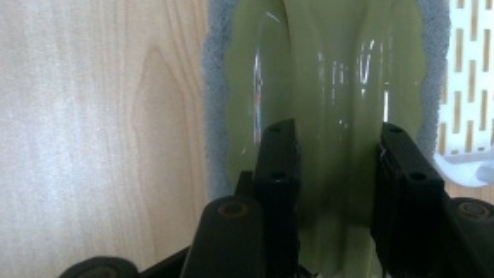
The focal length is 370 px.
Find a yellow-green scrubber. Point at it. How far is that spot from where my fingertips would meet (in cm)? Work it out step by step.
Where the fingertips would meet: at (323, 157), depth ≈ 11.2 cm
Yellow-green scrubber: at (326, 45), depth ≈ 8.6 cm
Forward = object depth − fingertip depth = 8.6 − 11.2 = -2.6 cm
Right of the fingertips ≈ -0.1 cm
Down from the fingertips ≈ -2.7 cm
Total distance = √(forward² + right² + down²) = √((-2.6)² + (-0.1)² + (-2.7)²) = 3.7 cm
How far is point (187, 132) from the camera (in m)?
0.168
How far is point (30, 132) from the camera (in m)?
0.150
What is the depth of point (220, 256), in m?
0.060
